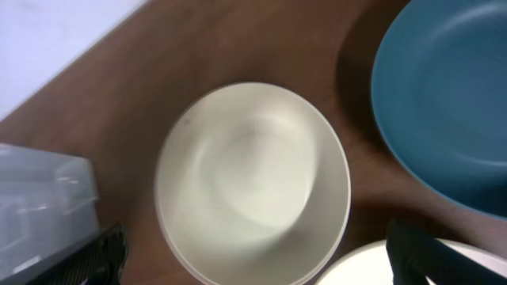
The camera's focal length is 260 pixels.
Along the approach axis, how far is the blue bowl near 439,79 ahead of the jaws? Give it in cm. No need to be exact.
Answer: 16
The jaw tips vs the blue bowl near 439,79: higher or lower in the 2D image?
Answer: lower
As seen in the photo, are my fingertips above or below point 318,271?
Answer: above
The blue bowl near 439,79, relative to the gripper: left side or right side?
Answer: right
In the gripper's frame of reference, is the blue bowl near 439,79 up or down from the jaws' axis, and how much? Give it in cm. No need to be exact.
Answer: up 3
